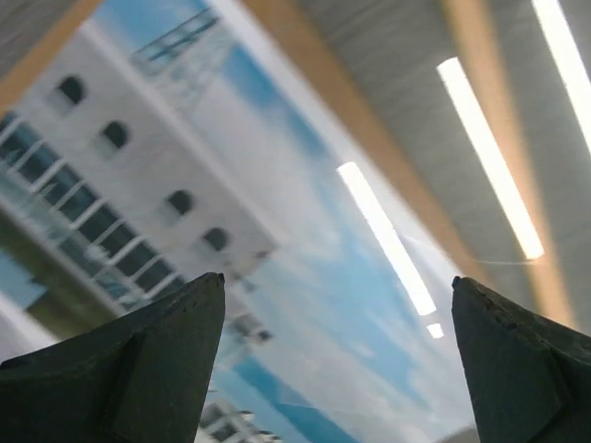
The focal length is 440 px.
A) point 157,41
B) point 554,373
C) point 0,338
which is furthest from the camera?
point 0,338

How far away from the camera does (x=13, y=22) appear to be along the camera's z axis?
0.29m

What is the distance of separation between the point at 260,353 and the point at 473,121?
229mm

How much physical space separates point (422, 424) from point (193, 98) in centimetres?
30.0

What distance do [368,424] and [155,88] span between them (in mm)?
297

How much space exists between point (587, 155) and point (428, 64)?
11.7 cm

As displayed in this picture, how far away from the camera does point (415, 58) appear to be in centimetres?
25.7

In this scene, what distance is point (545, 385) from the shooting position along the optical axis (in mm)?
75

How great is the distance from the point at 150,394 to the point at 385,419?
0.970ft

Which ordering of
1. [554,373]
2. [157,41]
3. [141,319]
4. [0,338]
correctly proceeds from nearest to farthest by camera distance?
[554,373] → [141,319] → [157,41] → [0,338]

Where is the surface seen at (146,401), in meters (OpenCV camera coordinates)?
(-0.031, 0.038, 0.094)

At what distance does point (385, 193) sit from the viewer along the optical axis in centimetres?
28.4

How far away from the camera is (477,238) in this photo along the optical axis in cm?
28.6

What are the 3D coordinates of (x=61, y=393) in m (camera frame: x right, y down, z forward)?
(-0.034, 0.026, 0.068)

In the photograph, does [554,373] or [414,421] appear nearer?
[554,373]

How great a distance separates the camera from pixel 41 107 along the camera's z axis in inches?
11.93

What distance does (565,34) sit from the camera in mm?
238

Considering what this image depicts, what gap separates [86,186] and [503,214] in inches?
11.24

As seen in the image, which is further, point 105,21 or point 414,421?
point 414,421

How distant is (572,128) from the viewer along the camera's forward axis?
9.96 inches

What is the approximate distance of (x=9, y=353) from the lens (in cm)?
38.1

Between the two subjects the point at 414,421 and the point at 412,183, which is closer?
the point at 412,183

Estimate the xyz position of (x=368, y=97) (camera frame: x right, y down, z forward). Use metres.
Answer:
(0.046, -0.077, 0.270)
